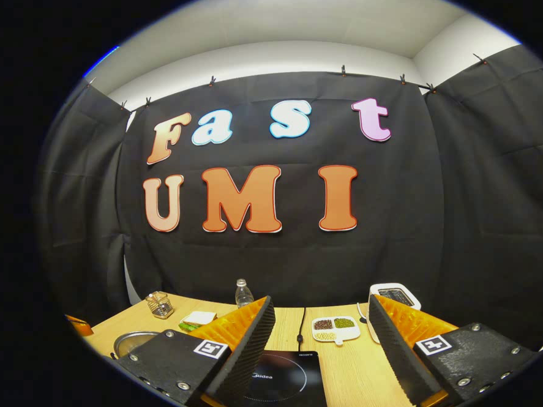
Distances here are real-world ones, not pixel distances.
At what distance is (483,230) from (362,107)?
0.90 meters

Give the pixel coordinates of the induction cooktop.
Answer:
[283,386]

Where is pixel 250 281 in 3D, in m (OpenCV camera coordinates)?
(-0.113, 0.392, 0.824)

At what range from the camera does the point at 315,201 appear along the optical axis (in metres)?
0.80

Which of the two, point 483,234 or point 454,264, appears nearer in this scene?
point 483,234

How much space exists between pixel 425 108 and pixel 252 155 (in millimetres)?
1034

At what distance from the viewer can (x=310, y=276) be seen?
77.9 cm

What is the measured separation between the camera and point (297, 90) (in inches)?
34.52

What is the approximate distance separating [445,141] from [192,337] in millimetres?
1199

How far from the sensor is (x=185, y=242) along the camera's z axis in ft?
2.92

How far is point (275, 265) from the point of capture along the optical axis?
0.81 meters

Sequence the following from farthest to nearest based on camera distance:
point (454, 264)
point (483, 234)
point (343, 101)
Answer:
point (343, 101) > point (454, 264) > point (483, 234)

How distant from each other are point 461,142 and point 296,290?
115.7cm

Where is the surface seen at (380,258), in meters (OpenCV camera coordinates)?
(0.466, 0.275, 0.726)

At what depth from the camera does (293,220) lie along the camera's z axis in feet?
2.65

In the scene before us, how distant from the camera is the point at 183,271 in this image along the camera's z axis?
0.89m

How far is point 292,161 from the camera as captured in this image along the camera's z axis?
827 mm

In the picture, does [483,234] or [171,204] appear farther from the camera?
[171,204]
